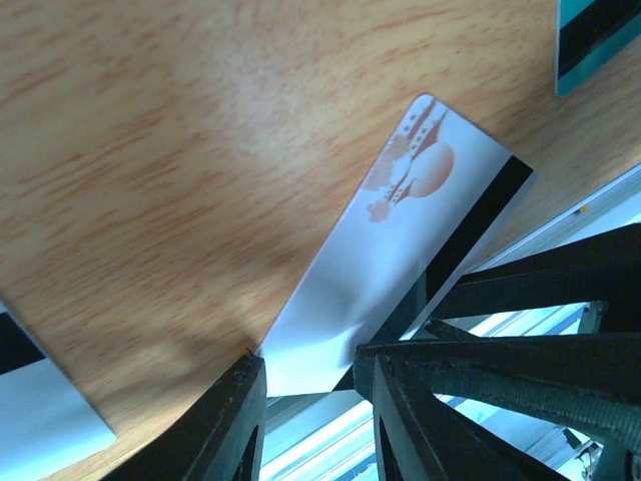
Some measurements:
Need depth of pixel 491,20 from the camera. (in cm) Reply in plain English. Around 6.8 centimeters.
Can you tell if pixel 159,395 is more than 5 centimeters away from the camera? yes
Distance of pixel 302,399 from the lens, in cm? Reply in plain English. Pixel 302,399 sits about 13.2 centimeters away.
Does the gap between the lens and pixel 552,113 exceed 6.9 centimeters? yes
